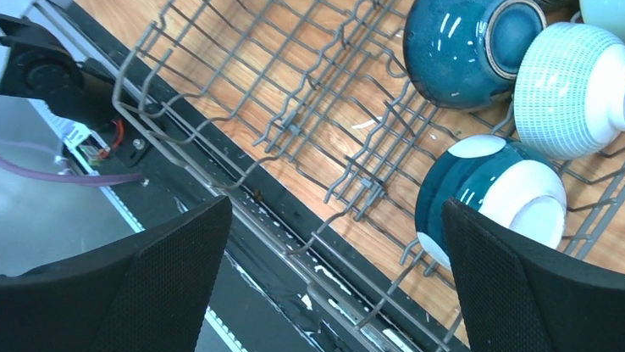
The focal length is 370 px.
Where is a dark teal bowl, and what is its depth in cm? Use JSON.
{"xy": [476, 18], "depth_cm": 26.5}
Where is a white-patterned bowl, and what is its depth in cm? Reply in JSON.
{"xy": [583, 97], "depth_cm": 24.8}
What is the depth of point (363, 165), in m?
0.382
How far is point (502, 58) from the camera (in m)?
0.274
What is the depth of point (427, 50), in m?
0.289
